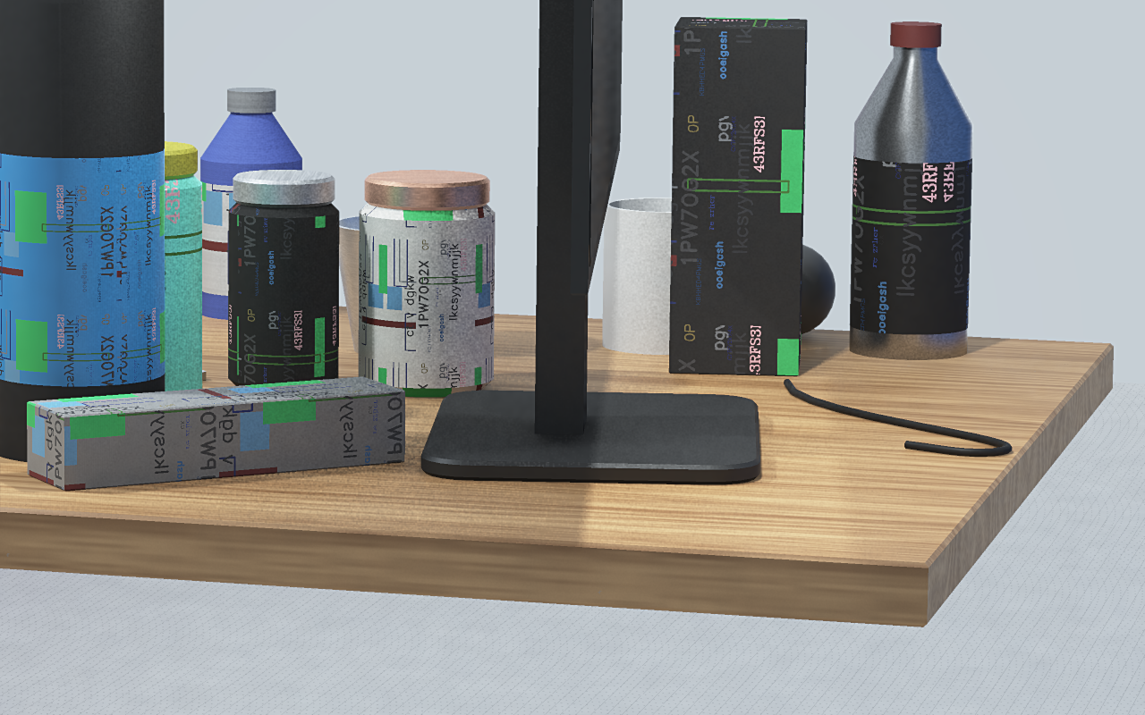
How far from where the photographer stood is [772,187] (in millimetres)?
2522

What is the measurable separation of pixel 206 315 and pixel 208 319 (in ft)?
0.038

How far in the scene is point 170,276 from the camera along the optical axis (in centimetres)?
234.0

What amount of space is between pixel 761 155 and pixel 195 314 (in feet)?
1.180

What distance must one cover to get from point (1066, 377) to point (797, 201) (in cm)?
18.7

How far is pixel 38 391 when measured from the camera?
2.231 metres

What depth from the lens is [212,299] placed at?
273.3cm

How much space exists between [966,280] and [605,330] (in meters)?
0.216

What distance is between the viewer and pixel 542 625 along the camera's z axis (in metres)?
5.145

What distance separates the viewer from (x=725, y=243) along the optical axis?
252.9 cm

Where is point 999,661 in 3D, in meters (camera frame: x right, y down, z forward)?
(0.479, 0.342, 4.985)

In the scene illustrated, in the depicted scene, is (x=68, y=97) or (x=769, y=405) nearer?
(x=68, y=97)

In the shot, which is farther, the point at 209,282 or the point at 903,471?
the point at 209,282

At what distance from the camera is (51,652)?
16.307 feet

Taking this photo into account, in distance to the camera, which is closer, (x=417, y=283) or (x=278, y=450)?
(x=278, y=450)

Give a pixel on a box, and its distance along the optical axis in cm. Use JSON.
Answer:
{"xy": [215, 433], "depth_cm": 219.7}

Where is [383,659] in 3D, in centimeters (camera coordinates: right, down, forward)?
(-21.1, 33.7, 496.0)

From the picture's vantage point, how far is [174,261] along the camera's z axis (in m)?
2.340
